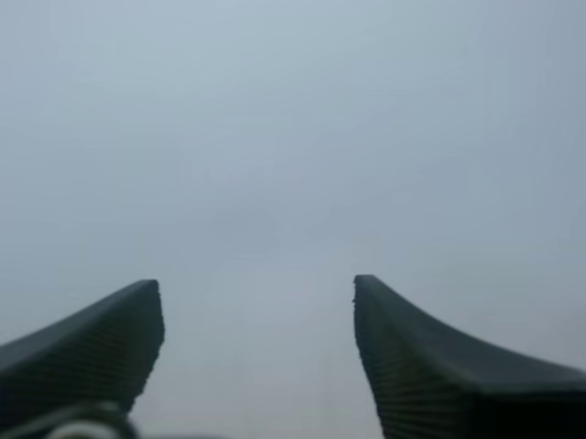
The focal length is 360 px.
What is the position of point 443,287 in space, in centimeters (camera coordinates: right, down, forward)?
(11.9, 5.7, 29.2)

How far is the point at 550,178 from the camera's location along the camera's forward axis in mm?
252

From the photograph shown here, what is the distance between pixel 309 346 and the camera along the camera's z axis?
317mm

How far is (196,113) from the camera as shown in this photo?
0.232 m

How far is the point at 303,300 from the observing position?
291mm

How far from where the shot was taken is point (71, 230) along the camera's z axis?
254mm

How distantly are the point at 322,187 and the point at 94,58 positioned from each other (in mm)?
166

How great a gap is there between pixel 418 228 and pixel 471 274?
6.8 cm

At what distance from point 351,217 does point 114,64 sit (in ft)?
0.602

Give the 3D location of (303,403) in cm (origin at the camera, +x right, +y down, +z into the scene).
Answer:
(0.4, 18.8, 35.8)

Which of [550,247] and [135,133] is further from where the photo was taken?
[550,247]

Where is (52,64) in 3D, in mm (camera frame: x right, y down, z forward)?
(-155, -97, 221)

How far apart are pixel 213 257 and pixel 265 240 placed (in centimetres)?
4.2

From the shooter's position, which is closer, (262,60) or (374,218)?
(262,60)

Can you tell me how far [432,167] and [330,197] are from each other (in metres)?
0.073

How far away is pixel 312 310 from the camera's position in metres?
0.297

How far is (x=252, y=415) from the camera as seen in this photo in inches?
14.27

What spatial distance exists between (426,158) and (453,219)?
53mm

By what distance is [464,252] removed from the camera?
0.277 metres

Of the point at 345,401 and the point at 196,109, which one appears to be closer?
the point at 196,109

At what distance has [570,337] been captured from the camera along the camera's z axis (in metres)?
0.330

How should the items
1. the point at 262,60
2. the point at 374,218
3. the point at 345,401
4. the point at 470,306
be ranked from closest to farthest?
the point at 262,60 → the point at 374,218 → the point at 470,306 → the point at 345,401

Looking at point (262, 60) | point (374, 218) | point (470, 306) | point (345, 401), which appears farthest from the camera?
point (345, 401)
